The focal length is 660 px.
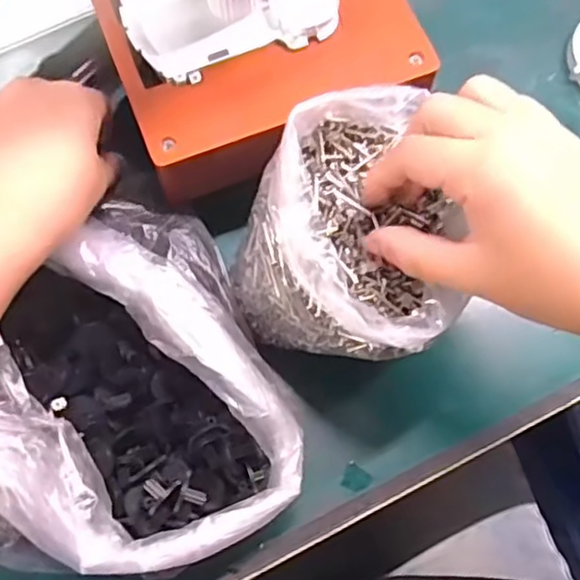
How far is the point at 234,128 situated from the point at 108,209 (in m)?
0.07

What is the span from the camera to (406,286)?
283mm

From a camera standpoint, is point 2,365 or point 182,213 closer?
point 2,365

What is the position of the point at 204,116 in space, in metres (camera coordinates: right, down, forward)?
(-0.042, -0.085, 0.326)

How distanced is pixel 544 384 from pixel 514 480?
231mm

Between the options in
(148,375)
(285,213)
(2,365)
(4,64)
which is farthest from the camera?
(4,64)

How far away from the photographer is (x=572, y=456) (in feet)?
1.93

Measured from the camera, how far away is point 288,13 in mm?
336

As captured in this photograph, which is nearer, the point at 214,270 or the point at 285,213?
the point at 285,213

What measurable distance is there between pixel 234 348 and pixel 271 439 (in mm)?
47

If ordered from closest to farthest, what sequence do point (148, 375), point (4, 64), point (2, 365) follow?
point (2, 365) < point (148, 375) < point (4, 64)

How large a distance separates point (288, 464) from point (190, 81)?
0.632 ft

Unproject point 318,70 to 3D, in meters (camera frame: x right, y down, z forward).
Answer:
(0.014, -0.109, 0.334)

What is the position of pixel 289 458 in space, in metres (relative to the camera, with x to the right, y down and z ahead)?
(0.000, 0.079, 0.303)

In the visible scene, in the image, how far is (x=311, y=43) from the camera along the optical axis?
336mm

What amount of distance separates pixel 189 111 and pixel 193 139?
15mm

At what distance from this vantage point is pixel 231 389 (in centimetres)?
30.1

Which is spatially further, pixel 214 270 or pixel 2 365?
pixel 214 270

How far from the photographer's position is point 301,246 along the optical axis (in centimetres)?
26.7

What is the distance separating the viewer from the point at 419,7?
44.1cm

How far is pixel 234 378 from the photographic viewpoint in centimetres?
30.1

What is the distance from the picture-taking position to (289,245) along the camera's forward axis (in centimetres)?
26.9

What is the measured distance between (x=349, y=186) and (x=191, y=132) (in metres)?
0.08
